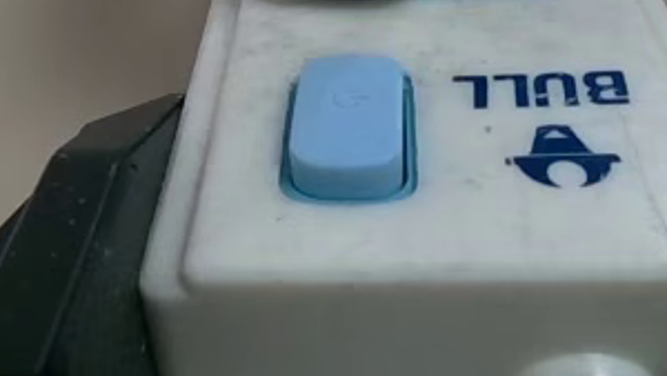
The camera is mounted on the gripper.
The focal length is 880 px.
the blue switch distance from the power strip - 0.5 inches
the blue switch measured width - 0.5 inches
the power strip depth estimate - 3.2 inches
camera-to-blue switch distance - 3.3 inches
